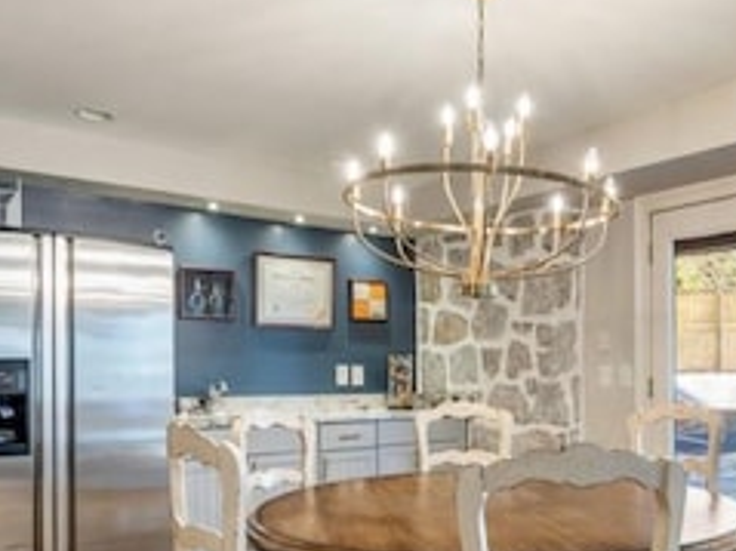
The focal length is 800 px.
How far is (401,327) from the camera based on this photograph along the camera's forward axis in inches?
206

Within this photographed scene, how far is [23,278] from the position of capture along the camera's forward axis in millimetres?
3674

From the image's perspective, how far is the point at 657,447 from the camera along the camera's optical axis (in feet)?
12.3

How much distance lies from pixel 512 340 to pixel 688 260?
4.10 ft

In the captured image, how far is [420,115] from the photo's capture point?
12.6 feet

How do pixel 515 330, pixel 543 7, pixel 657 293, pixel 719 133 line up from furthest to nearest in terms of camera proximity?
pixel 515 330 > pixel 657 293 > pixel 719 133 > pixel 543 7

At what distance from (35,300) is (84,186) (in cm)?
81

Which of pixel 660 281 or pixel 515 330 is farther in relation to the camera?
pixel 515 330

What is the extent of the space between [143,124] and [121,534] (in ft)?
6.21

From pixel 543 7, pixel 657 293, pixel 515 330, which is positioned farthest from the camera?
pixel 515 330

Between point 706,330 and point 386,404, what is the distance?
6.79ft

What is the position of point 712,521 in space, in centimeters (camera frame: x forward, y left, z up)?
(191, -90, -64)

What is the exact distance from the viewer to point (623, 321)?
4.07 meters

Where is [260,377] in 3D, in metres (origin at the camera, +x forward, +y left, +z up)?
(4.77, 0.59, -0.62)

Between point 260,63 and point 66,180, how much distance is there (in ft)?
4.67

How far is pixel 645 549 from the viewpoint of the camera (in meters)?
1.62

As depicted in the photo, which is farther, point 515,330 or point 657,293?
point 515,330

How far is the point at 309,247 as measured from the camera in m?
5.04

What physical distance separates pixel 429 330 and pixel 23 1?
9.82 feet

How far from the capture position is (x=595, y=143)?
3958 mm

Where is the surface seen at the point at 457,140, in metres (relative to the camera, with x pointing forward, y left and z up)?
(4.17, -0.48, 0.66)

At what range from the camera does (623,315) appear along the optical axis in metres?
4.07

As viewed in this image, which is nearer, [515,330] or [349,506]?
[349,506]
